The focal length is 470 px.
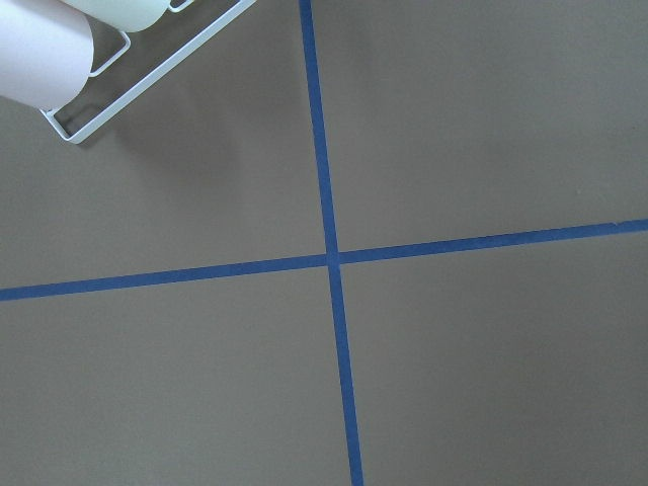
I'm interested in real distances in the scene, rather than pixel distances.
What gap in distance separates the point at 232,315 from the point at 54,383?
0.160 meters

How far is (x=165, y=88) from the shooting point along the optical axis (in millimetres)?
391

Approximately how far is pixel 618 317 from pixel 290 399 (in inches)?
10.90

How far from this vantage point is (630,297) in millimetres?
384

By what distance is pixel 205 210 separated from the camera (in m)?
0.390

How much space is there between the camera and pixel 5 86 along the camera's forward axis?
0.283 metres

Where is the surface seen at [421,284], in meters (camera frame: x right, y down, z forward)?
(0.080, 0.031, 0.387)

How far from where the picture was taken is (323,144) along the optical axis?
38.8 centimetres

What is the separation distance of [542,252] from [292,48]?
26.5cm

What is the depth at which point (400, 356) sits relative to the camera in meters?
0.387

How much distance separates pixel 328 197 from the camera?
0.388 meters

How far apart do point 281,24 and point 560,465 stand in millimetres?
429

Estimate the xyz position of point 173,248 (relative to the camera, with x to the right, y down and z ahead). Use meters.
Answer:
(-0.125, 0.002, 0.391)

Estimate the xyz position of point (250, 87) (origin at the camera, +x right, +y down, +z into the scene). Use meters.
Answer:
(-0.061, -0.131, 0.390)

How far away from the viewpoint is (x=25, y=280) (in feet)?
1.289

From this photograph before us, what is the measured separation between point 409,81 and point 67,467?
429 millimetres

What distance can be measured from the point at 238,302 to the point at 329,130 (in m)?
0.161

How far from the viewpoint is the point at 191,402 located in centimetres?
39.0
